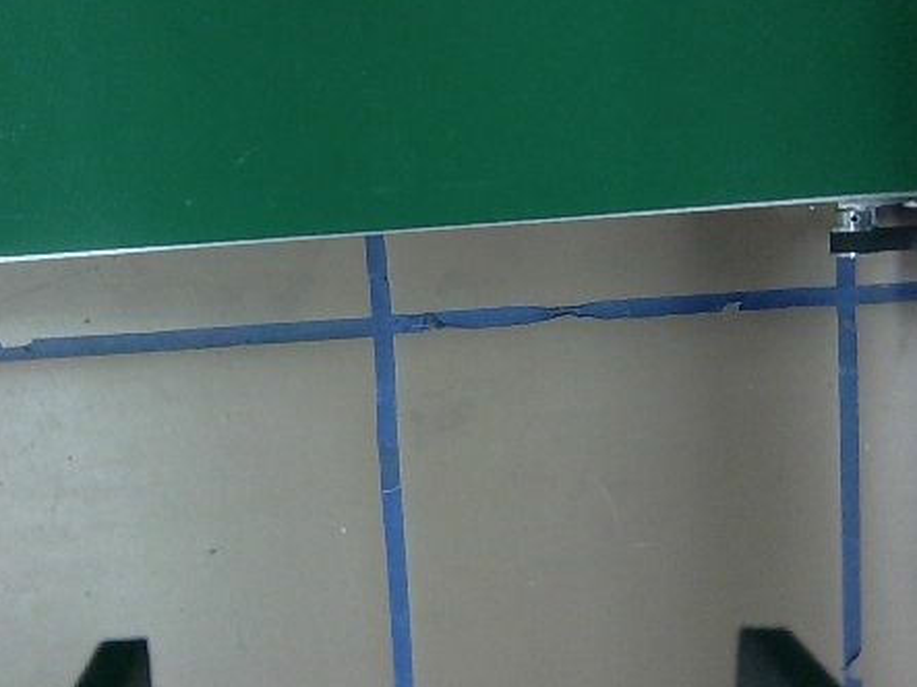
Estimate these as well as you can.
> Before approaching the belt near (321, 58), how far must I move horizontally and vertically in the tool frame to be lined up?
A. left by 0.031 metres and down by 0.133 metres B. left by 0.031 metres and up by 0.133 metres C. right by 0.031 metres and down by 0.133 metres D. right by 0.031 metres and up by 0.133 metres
B.
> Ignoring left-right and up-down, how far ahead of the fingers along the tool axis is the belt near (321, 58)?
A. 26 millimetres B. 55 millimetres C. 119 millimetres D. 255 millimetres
D.
